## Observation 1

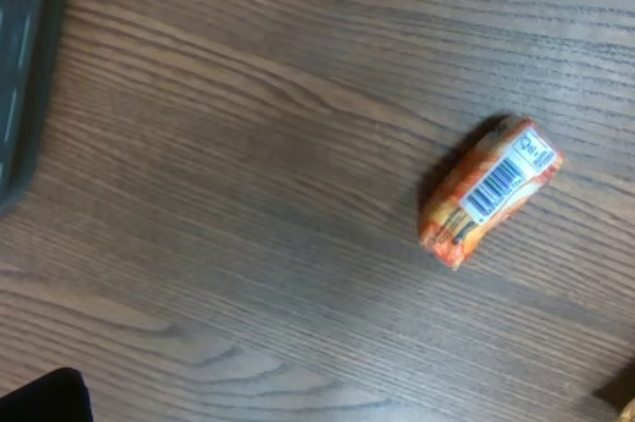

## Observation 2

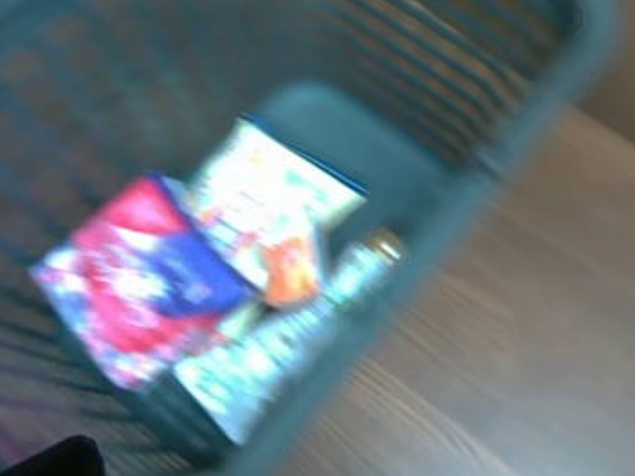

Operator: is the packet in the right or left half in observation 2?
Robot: left
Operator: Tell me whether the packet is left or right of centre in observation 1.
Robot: right
